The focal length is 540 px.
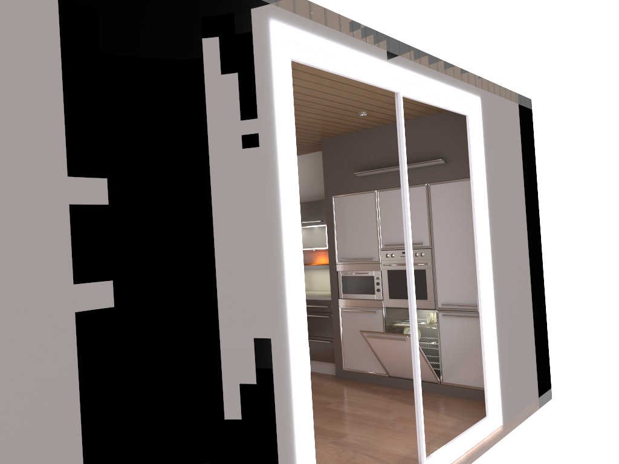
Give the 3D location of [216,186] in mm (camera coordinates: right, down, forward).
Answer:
(-389, -191, 2248)

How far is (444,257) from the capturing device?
16.8 ft

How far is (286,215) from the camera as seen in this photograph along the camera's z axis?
8.36ft

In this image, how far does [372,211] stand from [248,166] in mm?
3392

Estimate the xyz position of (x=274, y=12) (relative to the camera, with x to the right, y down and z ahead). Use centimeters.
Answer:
(-17, -105, 257)

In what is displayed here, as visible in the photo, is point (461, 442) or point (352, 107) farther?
point (352, 107)

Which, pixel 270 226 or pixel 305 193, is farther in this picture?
pixel 305 193

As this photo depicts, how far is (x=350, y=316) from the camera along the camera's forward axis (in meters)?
5.87

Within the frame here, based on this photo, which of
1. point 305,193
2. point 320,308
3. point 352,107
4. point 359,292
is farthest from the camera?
point 305,193

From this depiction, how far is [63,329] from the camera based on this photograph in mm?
1742

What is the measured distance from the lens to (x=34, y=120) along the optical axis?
171cm

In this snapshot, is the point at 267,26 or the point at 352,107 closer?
the point at 267,26

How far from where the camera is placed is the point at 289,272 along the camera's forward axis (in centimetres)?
255

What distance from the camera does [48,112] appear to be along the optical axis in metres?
1.75

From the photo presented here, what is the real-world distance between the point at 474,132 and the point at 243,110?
8.24 feet

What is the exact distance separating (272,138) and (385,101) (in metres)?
2.27

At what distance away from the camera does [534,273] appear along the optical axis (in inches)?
196

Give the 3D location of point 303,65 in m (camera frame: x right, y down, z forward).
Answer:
(-0.04, -1.08, 3.48)

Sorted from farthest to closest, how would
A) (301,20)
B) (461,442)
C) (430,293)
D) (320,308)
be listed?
(320,308), (430,293), (461,442), (301,20)

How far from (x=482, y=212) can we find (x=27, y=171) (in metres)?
3.44

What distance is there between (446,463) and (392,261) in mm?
2284

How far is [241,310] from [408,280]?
1486 mm

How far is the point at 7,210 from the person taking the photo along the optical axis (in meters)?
1.64
